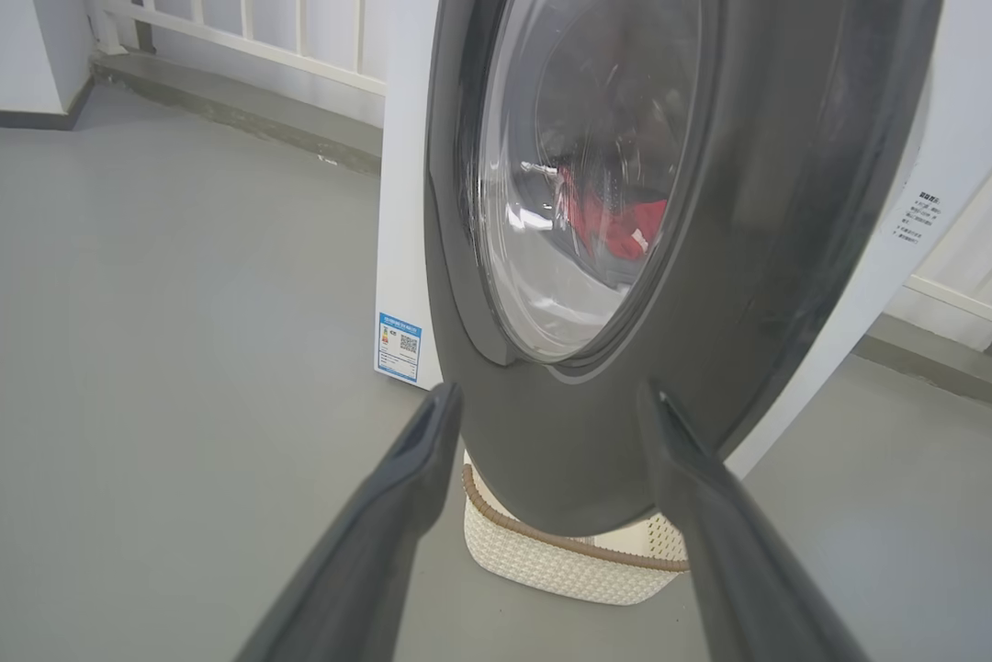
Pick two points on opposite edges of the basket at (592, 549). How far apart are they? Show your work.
Actual size ~ 21.9 cm
Opposite edges: (464, 509), (675, 576)
Size in pixels = sqrt((675 - 464)**2 + (576 - 509)**2) = 221 px
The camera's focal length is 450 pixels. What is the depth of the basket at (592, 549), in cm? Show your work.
Depth = focal length * actual size / size in pixels = 450 * 21.9 / 221 = 44.6 cm
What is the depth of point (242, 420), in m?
0.594
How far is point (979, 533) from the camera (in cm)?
75.7
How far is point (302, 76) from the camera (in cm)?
137.8
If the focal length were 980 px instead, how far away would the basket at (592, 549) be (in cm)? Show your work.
Depth = focal length * actual size / size in pixels = 980 * 21.9 / 221 = 97.1 cm
